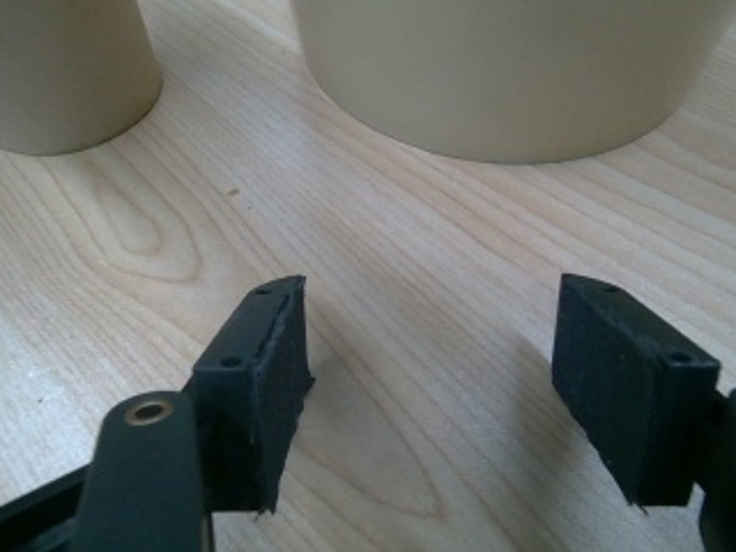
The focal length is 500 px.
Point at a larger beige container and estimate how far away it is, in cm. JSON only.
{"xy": [511, 81], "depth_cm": 11.8}
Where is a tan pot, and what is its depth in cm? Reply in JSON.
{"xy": [40, 63], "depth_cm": 11.9}
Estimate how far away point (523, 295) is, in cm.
11.8
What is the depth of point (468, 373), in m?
0.108
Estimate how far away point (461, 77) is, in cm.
12.0
